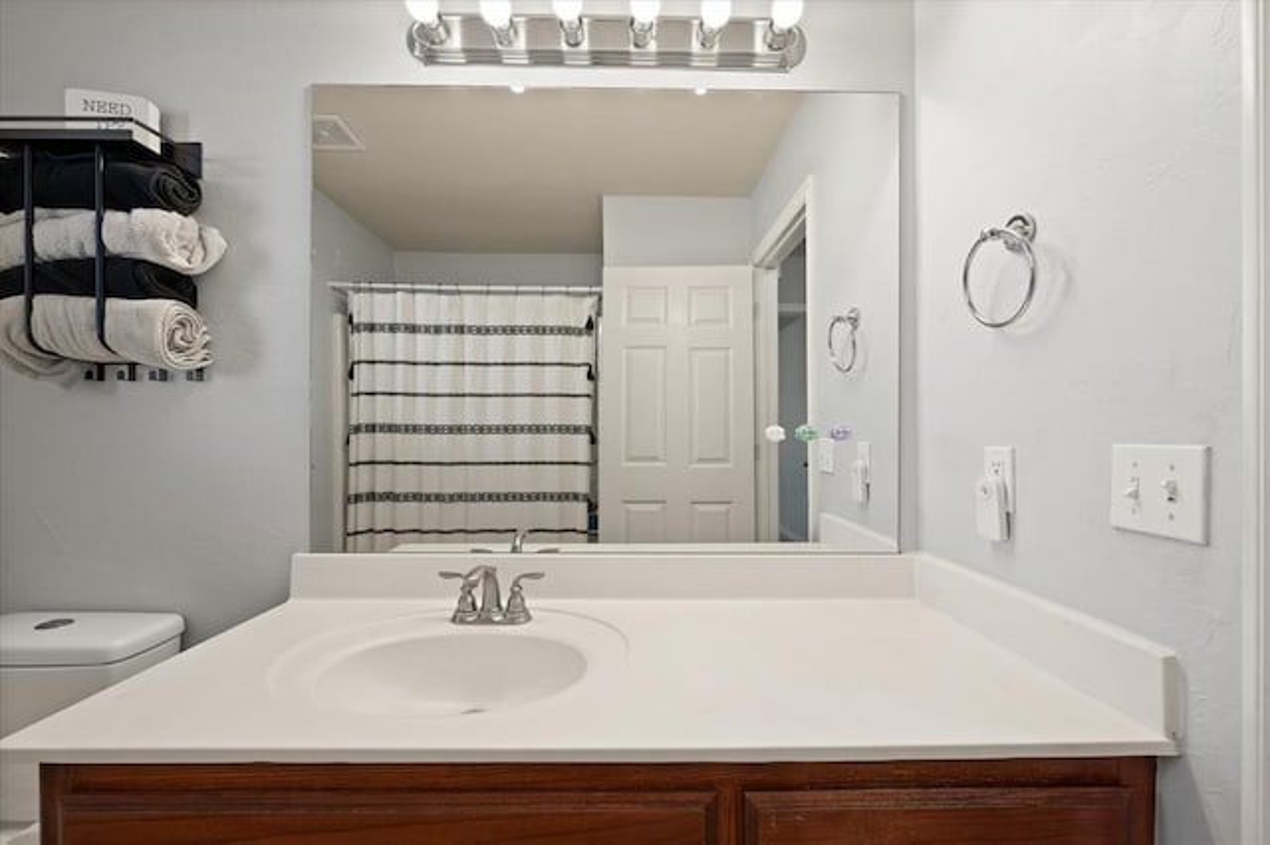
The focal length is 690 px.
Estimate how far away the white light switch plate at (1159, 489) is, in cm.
78.3
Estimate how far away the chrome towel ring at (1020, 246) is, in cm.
104.4
